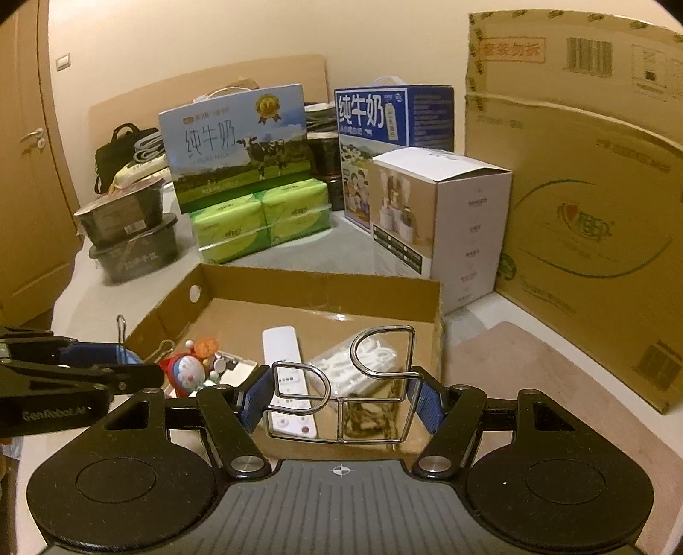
foreground pick, the surface at 415,101 vs the surface at 162,189 - the surface at 415,101
the surface at 162,189 → the surface at 491,246 length - 0.58m
the surface at 459,367 camera range - 0.32m
the surface at 518,347 depth (from camera) - 0.33m
how much farther the surface at 112,90 is than the surface at 491,246 - 0.65m
the surface at 112,90 to the surface at 415,101 straight line - 1.58m
